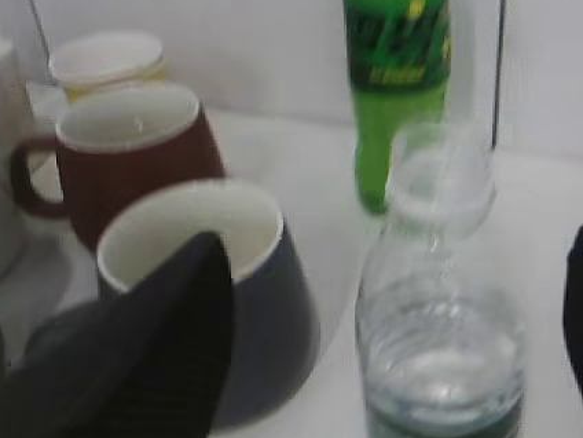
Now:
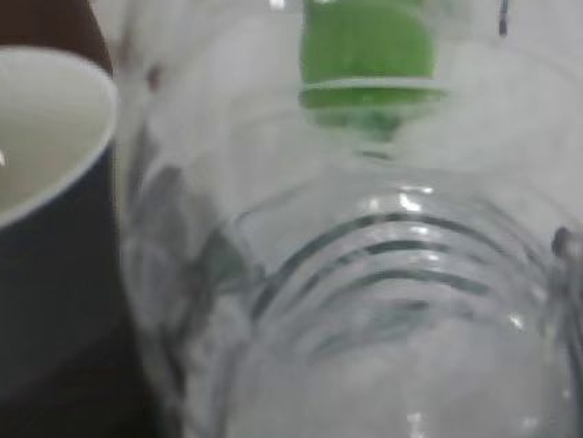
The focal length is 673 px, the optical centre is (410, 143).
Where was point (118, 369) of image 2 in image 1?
on the gripper
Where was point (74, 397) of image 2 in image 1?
on the gripper
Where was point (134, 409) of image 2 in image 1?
on the gripper
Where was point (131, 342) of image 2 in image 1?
on the gripper
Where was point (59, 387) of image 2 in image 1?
on the gripper
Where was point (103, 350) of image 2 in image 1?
on the gripper
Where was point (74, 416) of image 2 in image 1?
on the gripper
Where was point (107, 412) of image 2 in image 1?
on the gripper
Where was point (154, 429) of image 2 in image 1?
on the gripper
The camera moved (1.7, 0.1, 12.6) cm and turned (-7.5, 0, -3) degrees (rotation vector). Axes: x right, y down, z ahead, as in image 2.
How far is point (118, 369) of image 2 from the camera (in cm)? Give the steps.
Match in image 1: it moves with the camera, so can't triangulate
Estimated depth ≈ 7.7 cm
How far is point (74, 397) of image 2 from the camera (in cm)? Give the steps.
Match in image 1: it moves with the camera, so can't triangulate
Estimated depth ≈ 7.2 cm
